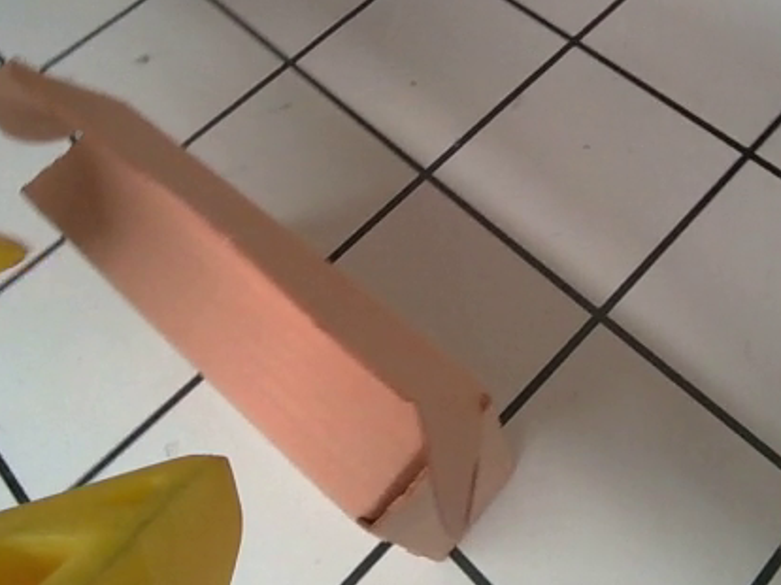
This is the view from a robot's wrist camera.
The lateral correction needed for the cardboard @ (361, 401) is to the left.
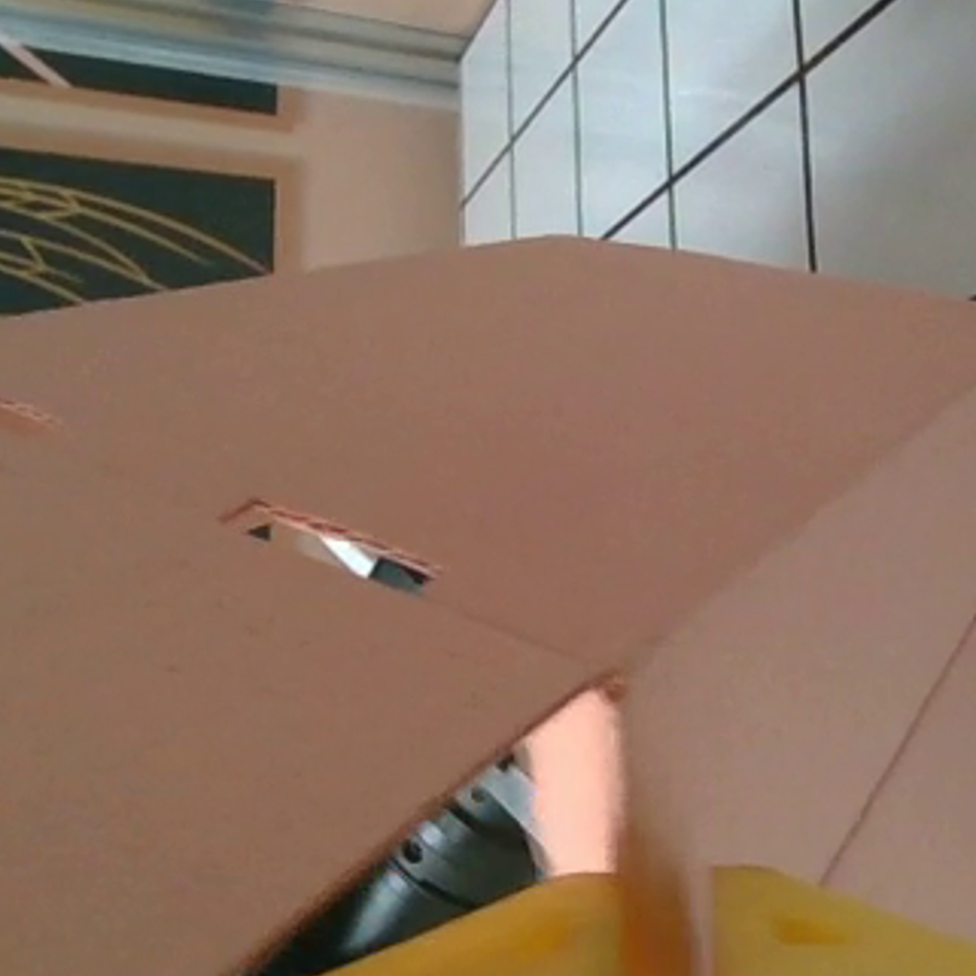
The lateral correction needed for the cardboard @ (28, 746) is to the left.
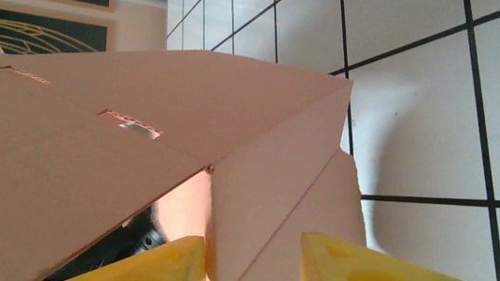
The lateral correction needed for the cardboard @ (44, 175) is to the left.
